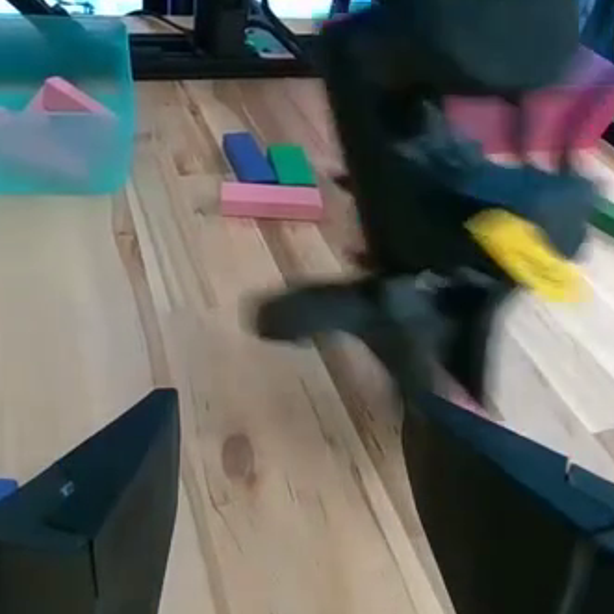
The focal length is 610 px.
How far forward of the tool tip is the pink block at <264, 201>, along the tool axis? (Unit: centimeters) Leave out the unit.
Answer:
35
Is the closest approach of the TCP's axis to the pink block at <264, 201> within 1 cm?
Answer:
No.
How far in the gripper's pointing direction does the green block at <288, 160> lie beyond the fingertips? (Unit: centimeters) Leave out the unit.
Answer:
41
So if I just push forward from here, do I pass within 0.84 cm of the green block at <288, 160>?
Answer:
No.
